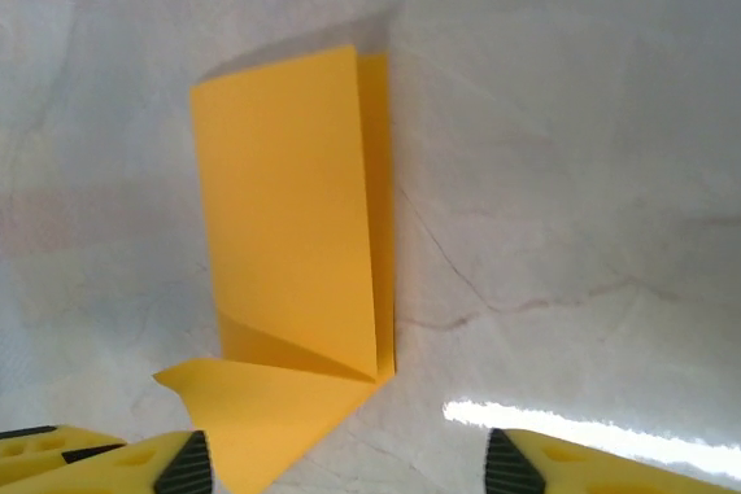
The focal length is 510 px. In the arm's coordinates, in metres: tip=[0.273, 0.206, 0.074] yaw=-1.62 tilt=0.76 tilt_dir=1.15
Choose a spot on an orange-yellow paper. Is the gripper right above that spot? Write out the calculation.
Orange-yellow paper: pixel (291, 132)
Spot straight below the gripper: (498, 355)
Gap right in the picture ~ -0.074 m
Gap up in the picture ~ 0.061 m
Picture right, in the arm's axes = (cos(yaw), sin(yaw)) = (cos(-1.62), sin(-1.62)) = (-0.049, -0.999)
Picture up, in the arm's axes = (-sin(yaw), cos(yaw)) = (0.999, -0.049)
Move = gap right * picture right + gap up * picture up = -0.074 * (-0.049, -0.999) + 0.061 * (0.999, -0.049) = (0.065, 0.071) m
Target = tip + move = (0.273, 0.206) + (0.065, 0.071) = (0.338, 0.277) m
Length of the move = sqrt(0.065**2 + 0.071**2) = 0.096 m
Lined up (within 0.02 m)? 0.096 >= 0.02, so no
